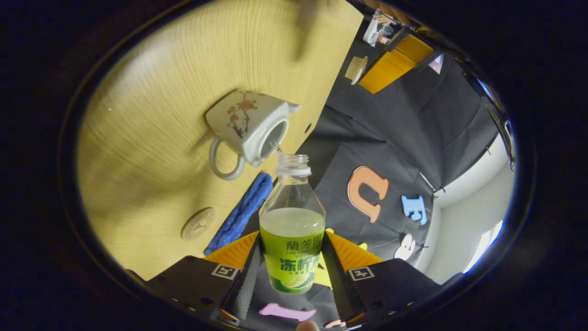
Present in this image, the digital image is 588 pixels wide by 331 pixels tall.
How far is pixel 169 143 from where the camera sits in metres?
0.088

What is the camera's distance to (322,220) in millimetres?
121

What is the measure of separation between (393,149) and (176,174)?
1.439 meters

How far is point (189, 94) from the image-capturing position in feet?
0.258

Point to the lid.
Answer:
(356, 68)

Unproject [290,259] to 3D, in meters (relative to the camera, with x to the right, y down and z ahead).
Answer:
(-0.005, 0.089, 0.105)

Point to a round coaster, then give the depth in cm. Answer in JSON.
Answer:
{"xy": [198, 223], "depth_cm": 18.5}

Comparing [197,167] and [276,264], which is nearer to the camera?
[276,264]

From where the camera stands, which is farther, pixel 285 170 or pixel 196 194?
pixel 196 194

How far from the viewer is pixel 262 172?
42.1cm

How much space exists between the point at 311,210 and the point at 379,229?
886mm

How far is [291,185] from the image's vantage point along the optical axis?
0.125 metres

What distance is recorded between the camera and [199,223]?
190 millimetres

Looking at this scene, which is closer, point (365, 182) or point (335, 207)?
point (335, 207)

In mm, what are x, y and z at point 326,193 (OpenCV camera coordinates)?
(159, 142, 736)

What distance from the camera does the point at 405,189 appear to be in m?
0.974

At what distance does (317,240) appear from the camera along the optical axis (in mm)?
113

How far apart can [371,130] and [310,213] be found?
47.56 inches

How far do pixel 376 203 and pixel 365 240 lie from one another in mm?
283

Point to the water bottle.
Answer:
(292, 230)
